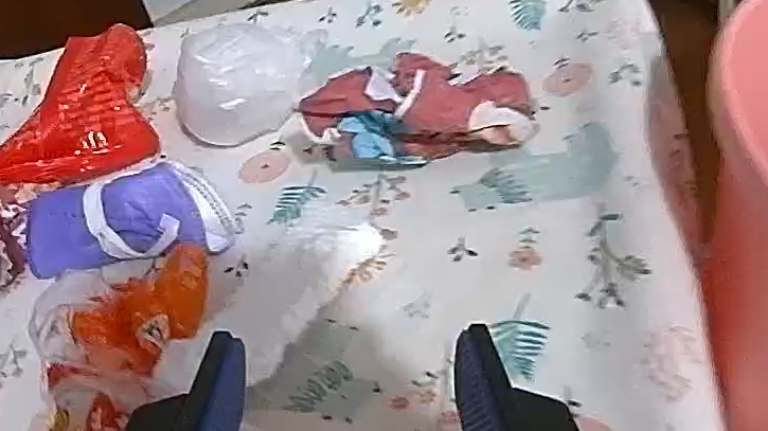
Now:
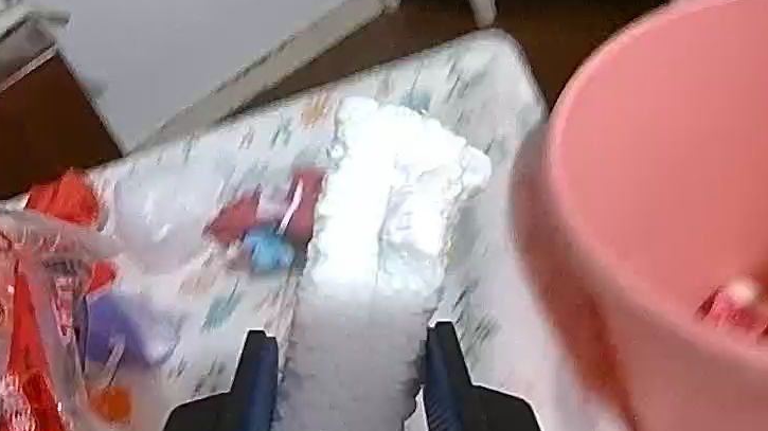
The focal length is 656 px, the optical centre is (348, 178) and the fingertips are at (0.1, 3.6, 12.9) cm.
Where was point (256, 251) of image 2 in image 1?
[357, 138]
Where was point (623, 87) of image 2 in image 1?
[767, 33]
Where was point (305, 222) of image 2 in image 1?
[422, 114]
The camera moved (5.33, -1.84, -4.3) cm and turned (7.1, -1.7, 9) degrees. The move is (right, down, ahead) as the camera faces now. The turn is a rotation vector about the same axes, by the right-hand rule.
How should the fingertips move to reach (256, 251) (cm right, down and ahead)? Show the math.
In image 1: (357, 138)
Lens distortion: small
With the camera's turn undone = (357, 138) rotated by (-7.1, 1.7, -9) degrees = (376, 217)
Disparity in x = 376 - 256 = 120 px
Pixels from centre = 376 - 348 = 28 px
Depth = (focal length × move right - pixels from centre × move ahead) / disparity = (656 × 5.33 - 28 × (-4.3)) / 120 = (3496.48 - (-120.4)) / 120 = 3616.88 / 120 = 30.1 cm
Right of the camera = (x - centre x) × depth / focal length = (256 - 348) × 30.1 / 656 = -4.2 cm
Down from the camera = (y - centre y) × depth / focal length = (251 - 178) × 30.1 / 656 = 3.3 cm
Offset = (right, down, depth) - fingertips = (-4.2, 3.3, 30.1) - (0.1, 3.6, 12.9) = (-4.3, -0.3, 17.2) cm
Would the fingertips close on that exact spot? no
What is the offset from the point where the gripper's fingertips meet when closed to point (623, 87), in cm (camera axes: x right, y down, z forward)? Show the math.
In image 1: (767, 33)
Lens distortion: too large to triangulate
Depth by eye ≈ 28.0 cm
Right of the camera ≈ 12.6 cm
Down from the camera ≈ -4.2 cm
Offset = (right, down, depth) - fingertips = (12.6, -4.2, 28.0) - (0.1, 3.6, 12.9) = (12.5, -7.8, 15.1) cm
Would the fingertips close on that exact spot? no
